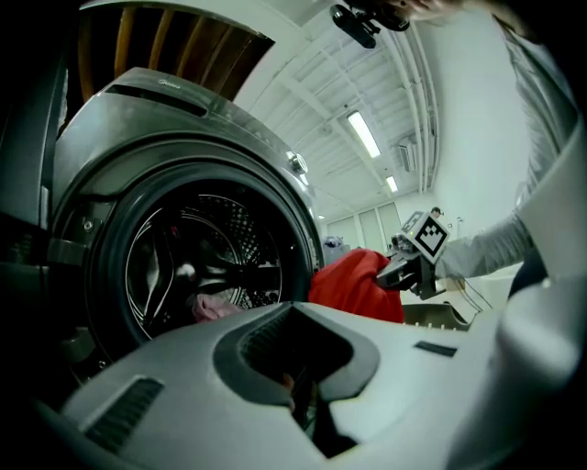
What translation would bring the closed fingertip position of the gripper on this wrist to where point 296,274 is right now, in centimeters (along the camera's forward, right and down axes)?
(23.5, 0.5, 4.7)

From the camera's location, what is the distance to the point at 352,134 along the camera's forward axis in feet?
6.734

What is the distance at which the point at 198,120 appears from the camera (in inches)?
6.31

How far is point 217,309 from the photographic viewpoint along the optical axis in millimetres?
256

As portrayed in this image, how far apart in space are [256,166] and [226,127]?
0.096 meters

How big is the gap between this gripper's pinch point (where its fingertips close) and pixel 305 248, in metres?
0.241

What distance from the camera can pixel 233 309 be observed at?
27.5cm

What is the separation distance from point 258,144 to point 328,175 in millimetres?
3537

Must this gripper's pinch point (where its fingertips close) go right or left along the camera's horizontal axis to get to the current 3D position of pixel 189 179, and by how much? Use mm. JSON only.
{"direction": "left", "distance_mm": 147}

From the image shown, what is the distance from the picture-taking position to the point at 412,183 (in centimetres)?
367.4

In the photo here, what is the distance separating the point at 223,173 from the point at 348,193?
4.643 m

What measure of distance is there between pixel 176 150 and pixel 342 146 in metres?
3.041

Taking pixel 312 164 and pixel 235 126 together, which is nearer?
pixel 235 126

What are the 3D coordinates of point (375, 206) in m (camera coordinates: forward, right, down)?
(4.928, 3.321, -1.133)

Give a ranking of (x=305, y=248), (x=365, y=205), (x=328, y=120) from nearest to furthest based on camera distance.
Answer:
1. (x=305, y=248)
2. (x=328, y=120)
3. (x=365, y=205)

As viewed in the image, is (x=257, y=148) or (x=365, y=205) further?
(x=365, y=205)

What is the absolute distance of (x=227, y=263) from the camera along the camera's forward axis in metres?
0.601

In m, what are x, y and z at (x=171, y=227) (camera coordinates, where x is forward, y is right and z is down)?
(0.445, -0.470, -0.029)

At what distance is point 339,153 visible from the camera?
259.9cm

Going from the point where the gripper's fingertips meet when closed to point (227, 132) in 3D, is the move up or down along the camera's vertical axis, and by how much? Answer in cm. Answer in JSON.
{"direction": "up", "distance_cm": 23.7}

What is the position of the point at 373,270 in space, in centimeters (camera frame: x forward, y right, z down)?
(21.3, 14.1, 6.1)

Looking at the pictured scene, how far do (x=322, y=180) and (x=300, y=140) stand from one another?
1.481 meters

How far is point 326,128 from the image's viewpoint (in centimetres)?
173.1

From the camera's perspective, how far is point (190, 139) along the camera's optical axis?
153 mm

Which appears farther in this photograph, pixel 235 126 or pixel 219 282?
pixel 219 282

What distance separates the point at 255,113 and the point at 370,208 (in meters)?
5.078

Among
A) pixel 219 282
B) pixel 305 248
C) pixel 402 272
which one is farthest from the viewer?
pixel 219 282
